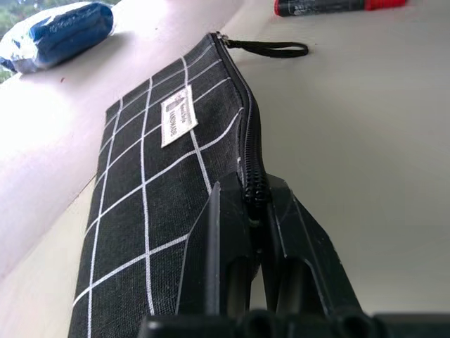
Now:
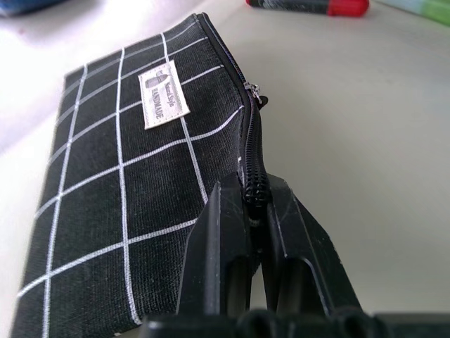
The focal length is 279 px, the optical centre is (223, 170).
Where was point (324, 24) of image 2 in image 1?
[363, 20]
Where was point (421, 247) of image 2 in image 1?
out of view
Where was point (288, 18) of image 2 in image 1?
[322, 21]
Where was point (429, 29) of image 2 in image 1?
out of view
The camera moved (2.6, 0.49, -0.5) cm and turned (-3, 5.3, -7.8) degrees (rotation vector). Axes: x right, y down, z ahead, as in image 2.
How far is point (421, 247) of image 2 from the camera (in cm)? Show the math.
Same point in image 1: out of view, so can't triangulate
Depth by eye: about 10.9 cm
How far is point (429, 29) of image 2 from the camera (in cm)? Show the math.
Same point in image 1: out of view, so can't triangulate
Depth by eye: about 21.1 cm
